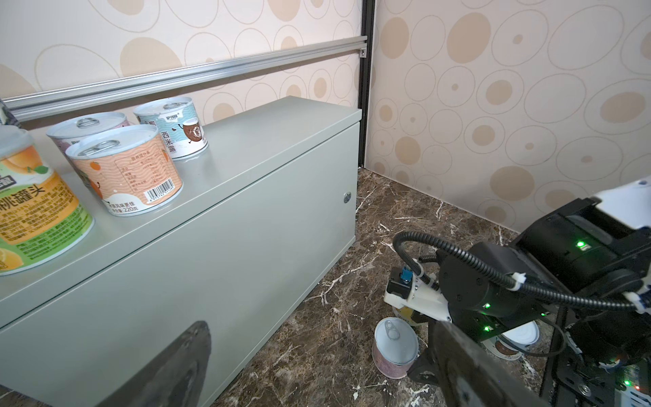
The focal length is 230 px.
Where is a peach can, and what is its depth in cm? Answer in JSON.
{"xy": [123, 158], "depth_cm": 20.4}
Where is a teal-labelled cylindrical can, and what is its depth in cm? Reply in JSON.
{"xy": [170, 113], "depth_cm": 29.6}
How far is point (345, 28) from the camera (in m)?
0.73
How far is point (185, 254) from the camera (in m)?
0.26
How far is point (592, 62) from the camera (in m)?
0.48
